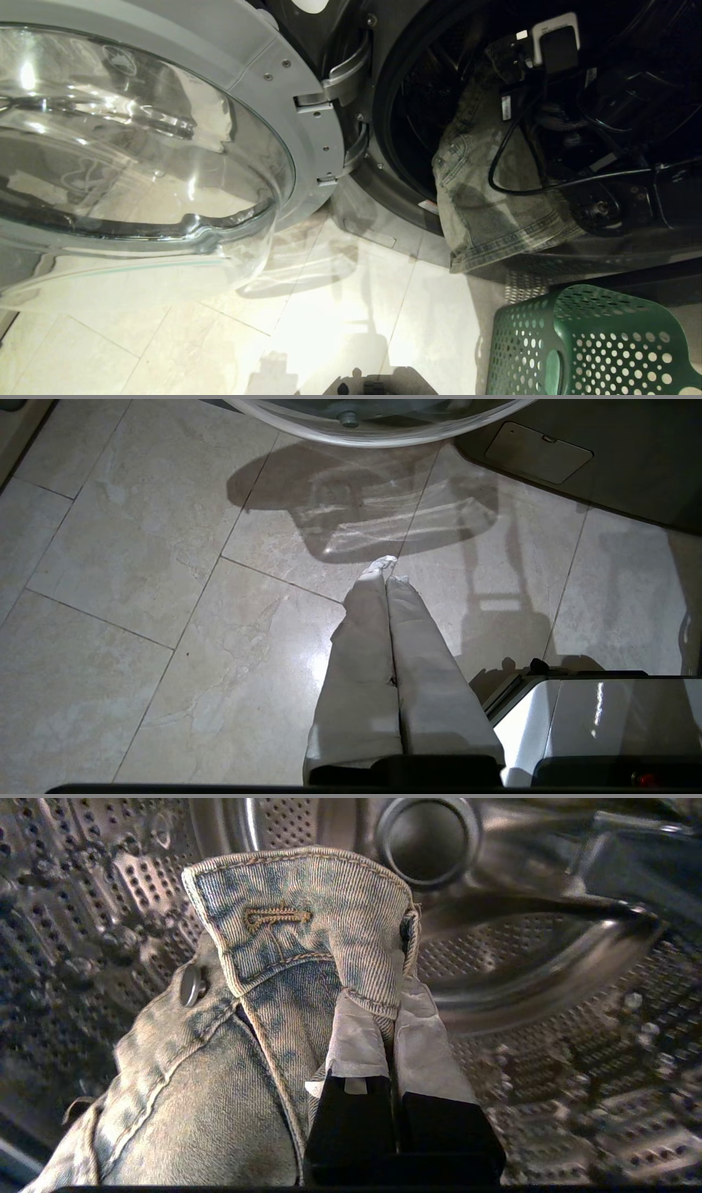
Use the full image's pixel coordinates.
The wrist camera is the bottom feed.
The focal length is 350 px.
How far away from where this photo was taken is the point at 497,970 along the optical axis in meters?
0.525

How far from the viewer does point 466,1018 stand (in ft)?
1.760

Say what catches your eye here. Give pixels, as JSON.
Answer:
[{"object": "perforated drum wall", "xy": [576, 1045]}]

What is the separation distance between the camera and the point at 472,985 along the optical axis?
0.542 meters

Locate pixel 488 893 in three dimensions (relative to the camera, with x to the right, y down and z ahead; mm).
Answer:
(179, -136, 472)

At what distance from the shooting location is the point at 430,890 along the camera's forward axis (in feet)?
1.542

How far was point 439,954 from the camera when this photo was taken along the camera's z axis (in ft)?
1.777

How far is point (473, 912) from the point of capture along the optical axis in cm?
49.5

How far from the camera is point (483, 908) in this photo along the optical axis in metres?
0.491

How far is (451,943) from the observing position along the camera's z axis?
528 millimetres
